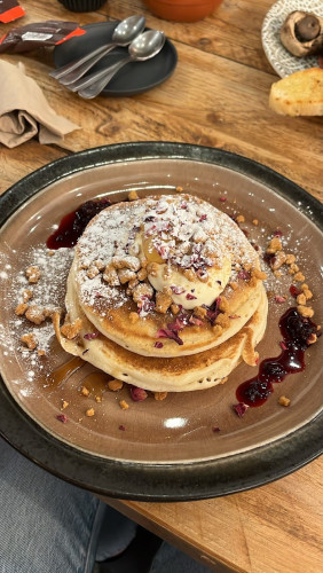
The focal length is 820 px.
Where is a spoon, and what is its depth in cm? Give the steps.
Position in the image: (99, 53)
Edges: (60, 80), (144, 18)
Size in pixels = √((144 - 60)² + (80 - 18)²) = 104 px
Physical size ≈ 10.5 cm
Distance = focal length · physical size / size in pixels = 820 · 10.5 / 104 = 82.8 cm
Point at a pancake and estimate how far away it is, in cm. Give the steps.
Position in the image: (164, 368)
Edges: (63, 347), (255, 356)
Size in pixels = √((255 - 63)² + (356 - 347)²) = 192 px
Physical size ≈ 14.0 cm
Distance = focal length · physical size / size in pixels = 820 · 14.0 / 192 = 59.8 cm
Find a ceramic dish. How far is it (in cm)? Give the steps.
Position in the image: (127, 73)
Edges: (56, 46), (171, 75)
Size in pixels = √((171 - 56)² + (75 - 46)²) = 119 px
Physical size ≈ 12.0 cm
Distance = focal length · physical size / size in pixels = 820 · 12.0 / 119 = 82.7 cm
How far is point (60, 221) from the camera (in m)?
0.682
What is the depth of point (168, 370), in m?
0.593
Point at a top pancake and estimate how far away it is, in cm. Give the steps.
Position in the image: (173, 272)
Edges: (72, 265), (260, 288)
Size in pixels = √((260 - 72)² + (288 - 265)²) = 189 px
Physical size ≈ 13.9 cm
Distance = focal length · physical size / size in pixels = 820 · 13.9 / 189 = 60.3 cm
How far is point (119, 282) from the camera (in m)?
0.609
